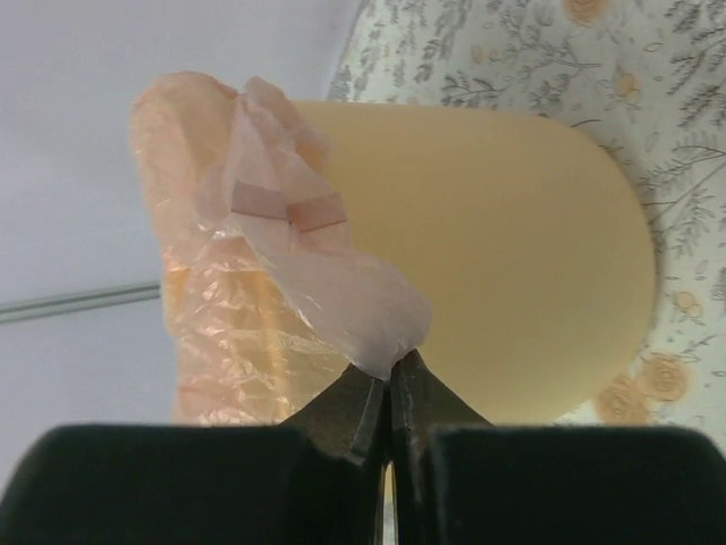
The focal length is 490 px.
the spot at pixel (57, 352) depth from viewpoint (metres): 0.928
the spot at pixel (459, 464) camera distance (metres): 0.031
distance from camera to the spot at pixel (62, 419) (metres): 0.883
the spot at pixel (490, 235) distance from viewpoint (metres): 0.203
the spot at pixel (705, 259) range from camera (metres): 0.253
depth of the spot at pixel (242, 34) (metres): 0.564
